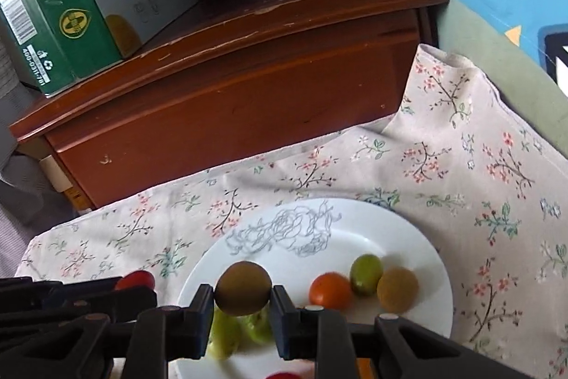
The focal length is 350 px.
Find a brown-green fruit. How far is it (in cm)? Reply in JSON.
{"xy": [245, 284], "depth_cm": 14.0}
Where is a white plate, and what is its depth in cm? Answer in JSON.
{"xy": [302, 240], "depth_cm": 28.3}
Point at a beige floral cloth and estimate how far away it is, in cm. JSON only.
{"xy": [522, 233], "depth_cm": 19.6}
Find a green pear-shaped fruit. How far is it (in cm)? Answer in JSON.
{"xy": [224, 336], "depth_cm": 22.0}
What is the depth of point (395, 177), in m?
0.298
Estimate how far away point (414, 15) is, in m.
0.258
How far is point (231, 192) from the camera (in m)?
0.349
